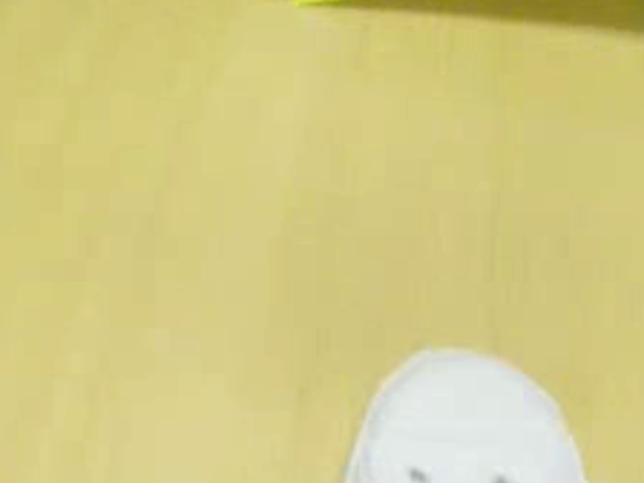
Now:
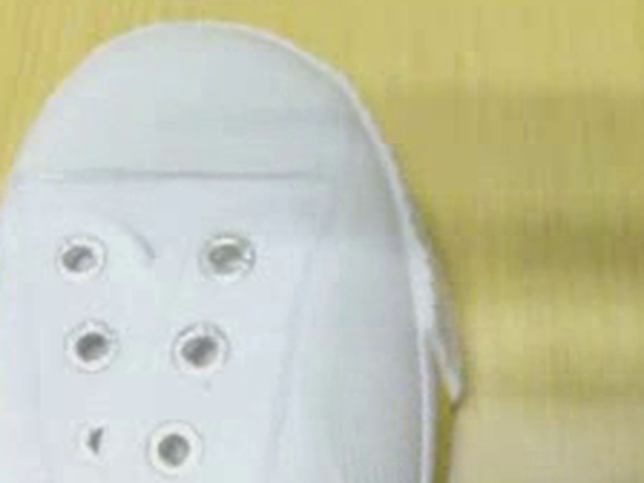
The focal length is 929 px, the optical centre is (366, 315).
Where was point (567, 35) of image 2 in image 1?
out of view
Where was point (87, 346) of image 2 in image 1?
out of view
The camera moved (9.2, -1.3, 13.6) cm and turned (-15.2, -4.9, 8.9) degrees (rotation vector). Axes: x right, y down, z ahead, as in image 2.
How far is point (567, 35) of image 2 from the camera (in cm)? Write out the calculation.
In image 1: out of view, so can't triangulate
Depth ≈ 21.0 cm
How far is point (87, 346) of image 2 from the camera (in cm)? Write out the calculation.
In image 1: out of view, so can't triangulate
Depth ≈ 15.6 cm
